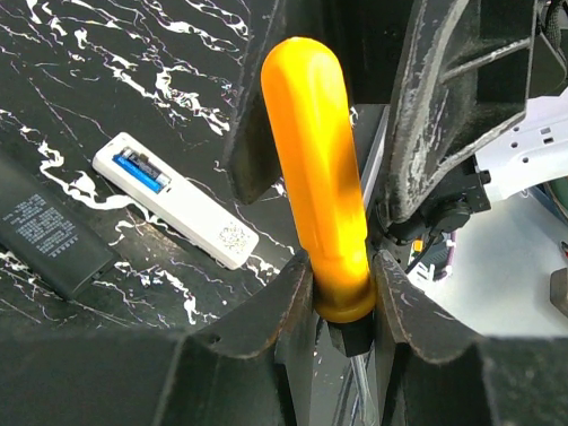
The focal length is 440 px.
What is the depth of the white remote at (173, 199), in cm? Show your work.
True span ≈ 14.7 cm
Endpoints: (105, 147), (248, 256)
Span in pixels = √((248 - 105)² + (256 - 147)²) = 180 px
Depth = focal length × true span / span in pixels = 440 × 14.7 / 180 = 35.9 cm
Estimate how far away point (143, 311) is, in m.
0.341
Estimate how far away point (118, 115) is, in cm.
39.3
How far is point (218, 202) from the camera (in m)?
0.419
